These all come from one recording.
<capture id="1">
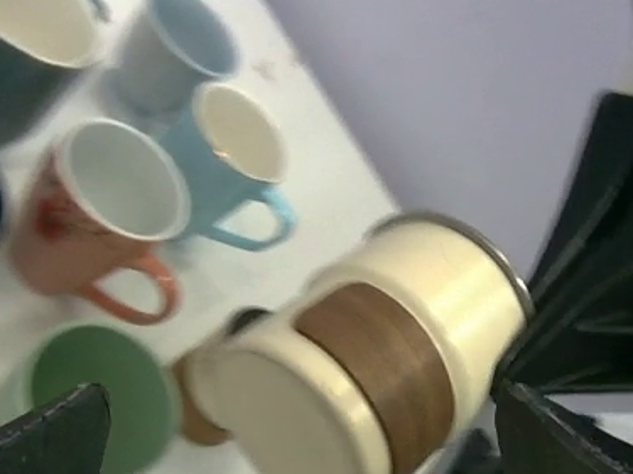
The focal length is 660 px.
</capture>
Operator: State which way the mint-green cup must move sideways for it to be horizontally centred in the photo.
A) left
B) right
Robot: B)
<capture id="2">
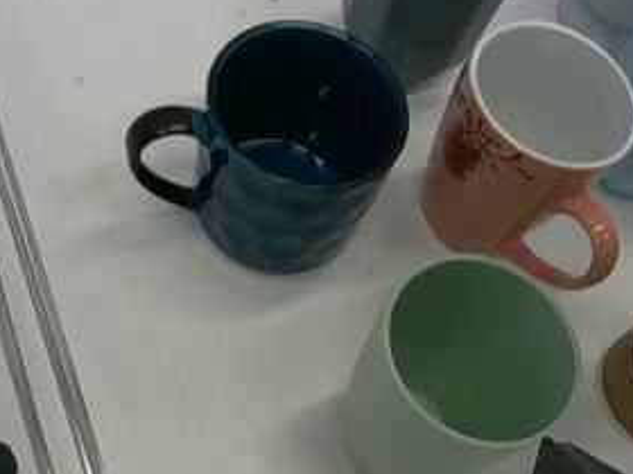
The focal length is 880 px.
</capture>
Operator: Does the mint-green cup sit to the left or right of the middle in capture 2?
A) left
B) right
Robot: B)
